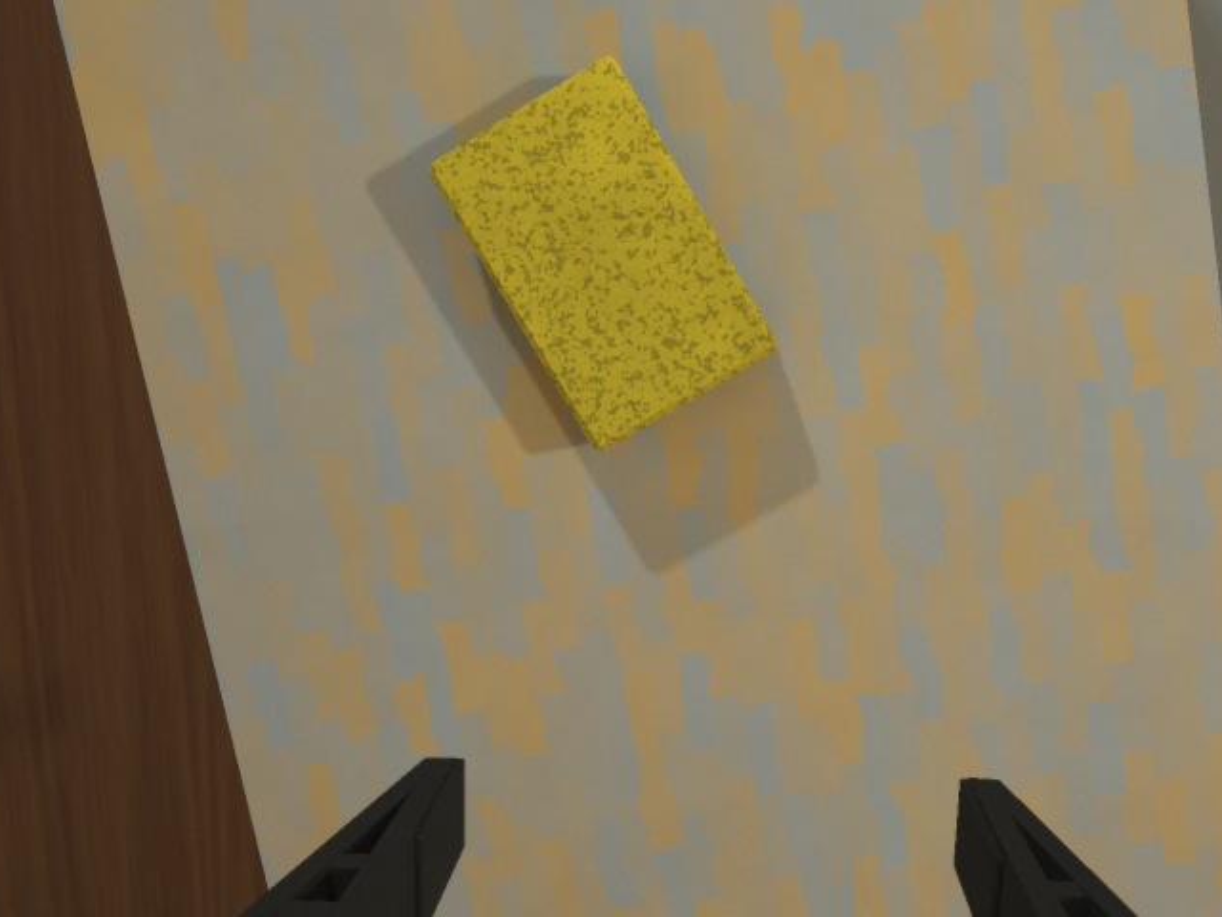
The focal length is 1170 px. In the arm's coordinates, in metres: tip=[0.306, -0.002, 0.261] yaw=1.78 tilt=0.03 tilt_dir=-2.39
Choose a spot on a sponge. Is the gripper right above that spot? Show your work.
Sponge: at (604, 255)
Where the gripper would land: (733, 499)
Offset right in the image ≈ -0.039 m
Offset up in the image ≈ 0.074 m
Image right, in the arm's axes = (cos(yaw), sin(yaw)) = (cos(1.78), sin(1.78)) = (-0.208, 0.978)
Image up, in the arm's axes = (-sin(yaw), cos(yaw)) = (-0.978, -0.208)
Move = offset right × image right + offset up × image up = -0.039 × (-0.208, 0.978) + 0.074 × (-0.978, -0.208) = (-0.064, -0.054) m
Goal = tip + move = (0.306, -0.002) + (-0.064, -0.054) = (0.242, -0.056) m
Distance to move = √((-0.064)² + (-0.054)²) = 0.084 m
Lined up (within 0.02 m)? 0.084 ≥ 0.02, so no
